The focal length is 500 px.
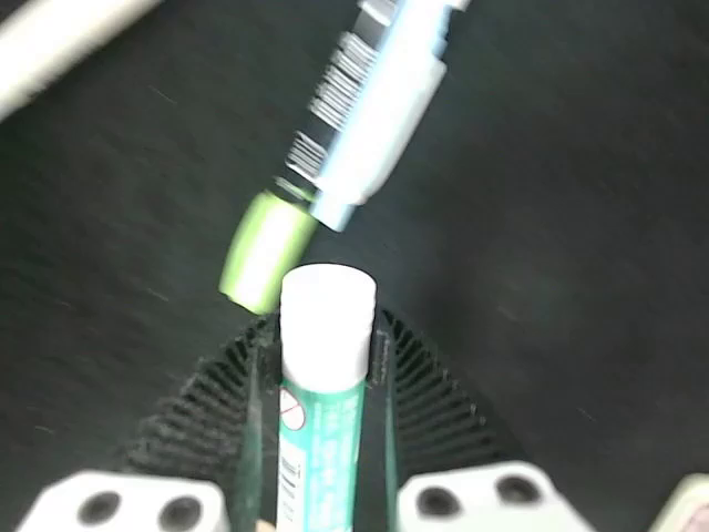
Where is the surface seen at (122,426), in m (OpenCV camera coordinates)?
(-0.090, 0.066, 0.202)

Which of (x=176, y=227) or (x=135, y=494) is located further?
(x=176, y=227)

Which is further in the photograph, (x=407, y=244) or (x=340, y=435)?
(x=407, y=244)

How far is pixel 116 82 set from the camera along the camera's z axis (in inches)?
6.03

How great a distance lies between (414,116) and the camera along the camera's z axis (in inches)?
6.09

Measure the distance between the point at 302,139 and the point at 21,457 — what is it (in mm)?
179

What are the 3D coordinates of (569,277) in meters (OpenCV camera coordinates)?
(0.077, 0.006, 0.174)

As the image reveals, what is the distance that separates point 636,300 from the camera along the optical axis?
177 millimetres

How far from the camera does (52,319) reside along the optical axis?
7.26 inches

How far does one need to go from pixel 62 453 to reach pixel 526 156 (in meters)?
0.213

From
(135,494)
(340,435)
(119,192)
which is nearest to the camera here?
(135,494)

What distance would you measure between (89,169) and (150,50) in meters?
0.043

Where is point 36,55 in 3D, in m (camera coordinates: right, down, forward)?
(-0.088, -0.058, 0.143)

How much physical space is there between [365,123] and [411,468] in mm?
99

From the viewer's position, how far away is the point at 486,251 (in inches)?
6.73

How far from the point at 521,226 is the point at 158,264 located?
0.407 ft

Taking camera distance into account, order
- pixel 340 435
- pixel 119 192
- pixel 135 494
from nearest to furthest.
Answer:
pixel 135 494 → pixel 340 435 → pixel 119 192

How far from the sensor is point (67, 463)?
0.210 metres

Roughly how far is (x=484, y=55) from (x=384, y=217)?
0.186 feet

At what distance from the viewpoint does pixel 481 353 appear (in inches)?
7.33

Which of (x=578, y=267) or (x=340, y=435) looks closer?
(x=340, y=435)

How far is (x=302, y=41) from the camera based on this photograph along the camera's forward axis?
14.8 cm

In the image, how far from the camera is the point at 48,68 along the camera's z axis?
0.150 meters
